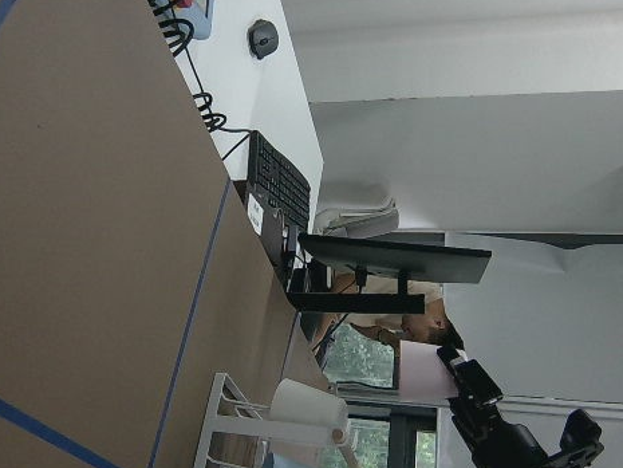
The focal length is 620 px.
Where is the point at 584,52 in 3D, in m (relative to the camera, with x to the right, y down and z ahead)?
(1.000, -0.663, 2.323)

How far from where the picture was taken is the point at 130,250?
0.583m

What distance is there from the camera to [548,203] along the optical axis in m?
2.823

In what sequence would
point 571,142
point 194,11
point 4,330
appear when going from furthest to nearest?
1. point 571,142
2. point 194,11
3. point 4,330

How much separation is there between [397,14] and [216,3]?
164.8cm

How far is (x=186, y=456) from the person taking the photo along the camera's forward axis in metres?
0.713

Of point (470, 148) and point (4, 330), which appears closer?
point (4, 330)

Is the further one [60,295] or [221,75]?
[221,75]

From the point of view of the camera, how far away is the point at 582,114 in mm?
2346

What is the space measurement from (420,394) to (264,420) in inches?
9.31

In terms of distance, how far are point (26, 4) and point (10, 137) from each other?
9.8cm

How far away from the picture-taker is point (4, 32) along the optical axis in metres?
0.415

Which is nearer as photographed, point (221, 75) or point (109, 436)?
point (109, 436)

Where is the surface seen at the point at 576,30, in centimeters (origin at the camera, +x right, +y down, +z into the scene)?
(99.2, -76.3, 237.2)

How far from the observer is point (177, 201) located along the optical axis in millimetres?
681

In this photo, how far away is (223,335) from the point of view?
81.6cm

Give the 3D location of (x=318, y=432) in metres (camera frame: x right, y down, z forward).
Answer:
(0.008, 0.230, 0.726)

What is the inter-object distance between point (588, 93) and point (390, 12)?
82.6cm

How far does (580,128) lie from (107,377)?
227.5 centimetres

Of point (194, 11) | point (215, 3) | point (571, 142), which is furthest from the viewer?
point (571, 142)

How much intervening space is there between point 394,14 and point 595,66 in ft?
2.574

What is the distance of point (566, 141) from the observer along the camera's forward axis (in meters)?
2.478

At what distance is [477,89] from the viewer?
2.341 m
